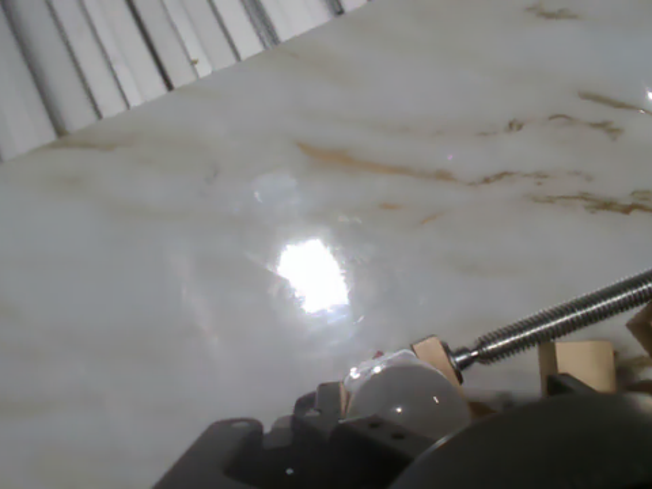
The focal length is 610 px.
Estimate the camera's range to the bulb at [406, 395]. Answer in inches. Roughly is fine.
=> The camera is separated from the bulb at [406, 395] by 9 in.
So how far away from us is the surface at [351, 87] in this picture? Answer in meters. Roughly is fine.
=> The distance between the lens and the surface at [351, 87] is 0.37 m.
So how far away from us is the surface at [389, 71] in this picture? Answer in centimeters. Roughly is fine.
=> Relative to the camera, the surface at [389, 71] sits at a depth of 37 cm.
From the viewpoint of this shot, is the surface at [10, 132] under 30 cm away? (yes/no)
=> No.
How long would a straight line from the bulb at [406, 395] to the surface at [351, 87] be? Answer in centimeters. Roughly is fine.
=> The distance of the bulb at [406, 395] from the surface at [351, 87] is about 20 cm.
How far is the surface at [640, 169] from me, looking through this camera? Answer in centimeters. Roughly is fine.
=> Along the camera's viewing axis, the surface at [640, 169] is 36 cm out.
